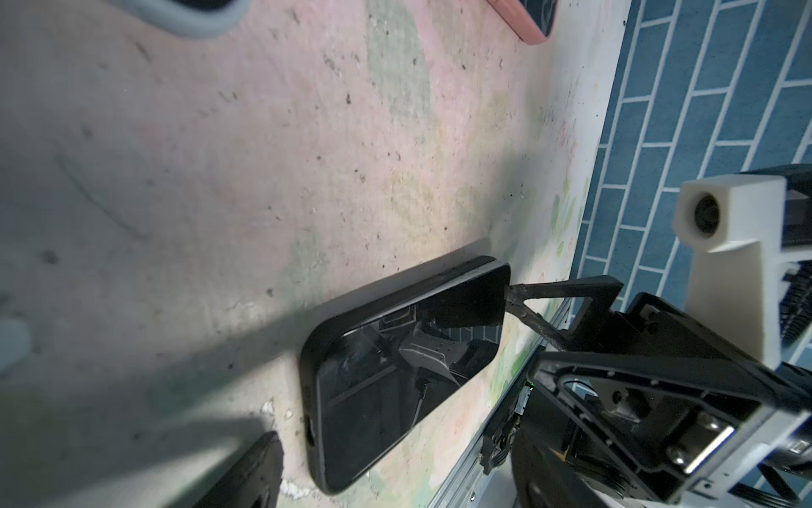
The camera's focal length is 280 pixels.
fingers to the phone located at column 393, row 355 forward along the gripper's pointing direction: 37 millimeters
